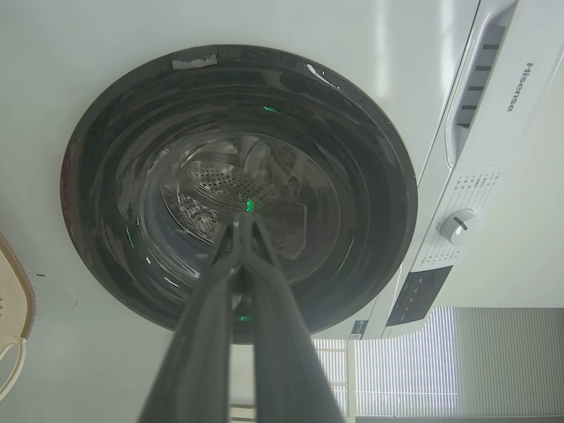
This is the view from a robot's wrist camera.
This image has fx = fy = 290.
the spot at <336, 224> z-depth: 45.0 centimetres
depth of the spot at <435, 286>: 60.2 centimetres
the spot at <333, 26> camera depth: 30.2 centimetres
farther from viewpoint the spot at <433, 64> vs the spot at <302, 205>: The spot at <302, 205>
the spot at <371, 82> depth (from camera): 33.5 centimetres
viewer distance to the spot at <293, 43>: 30.5 centimetres
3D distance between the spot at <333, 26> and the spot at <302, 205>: 24.8 centimetres
